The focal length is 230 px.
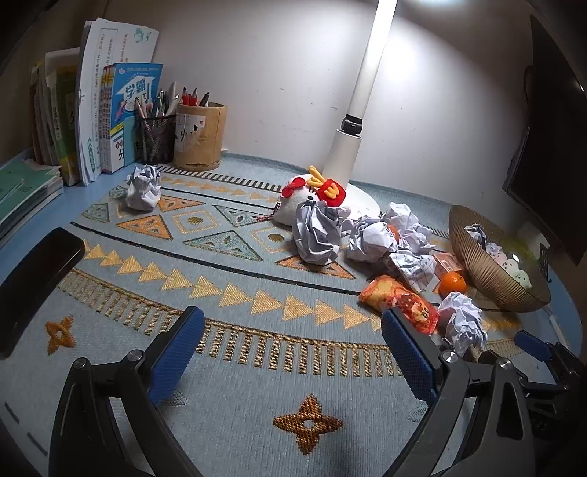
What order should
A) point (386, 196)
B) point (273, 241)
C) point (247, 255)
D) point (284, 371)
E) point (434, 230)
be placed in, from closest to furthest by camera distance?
point (284, 371) < point (247, 255) < point (273, 241) < point (434, 230) < point (386, 196)

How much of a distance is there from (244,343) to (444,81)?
561 mm

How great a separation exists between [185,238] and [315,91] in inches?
13.69

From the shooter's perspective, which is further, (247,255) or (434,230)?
(434,230)

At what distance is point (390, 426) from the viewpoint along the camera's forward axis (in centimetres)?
11.1

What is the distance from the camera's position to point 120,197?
0.258 metres

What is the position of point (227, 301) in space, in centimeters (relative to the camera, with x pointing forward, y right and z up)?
(17.8, -5.3, -4.7)

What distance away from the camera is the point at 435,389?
0.053 m

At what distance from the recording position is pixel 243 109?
38.0cm

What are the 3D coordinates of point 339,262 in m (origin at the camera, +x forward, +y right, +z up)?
(0.252, 0.055, -0.020)

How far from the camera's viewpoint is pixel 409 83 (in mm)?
314

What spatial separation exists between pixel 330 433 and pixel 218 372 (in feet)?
0.280

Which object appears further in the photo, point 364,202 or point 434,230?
point 434,230

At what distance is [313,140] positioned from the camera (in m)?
0.410

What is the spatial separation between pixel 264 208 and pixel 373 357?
0.233 metres

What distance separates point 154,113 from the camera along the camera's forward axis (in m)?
0.317

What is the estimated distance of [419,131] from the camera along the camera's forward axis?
36.9cm

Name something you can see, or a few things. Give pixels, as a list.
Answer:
- snack bag [397,302]
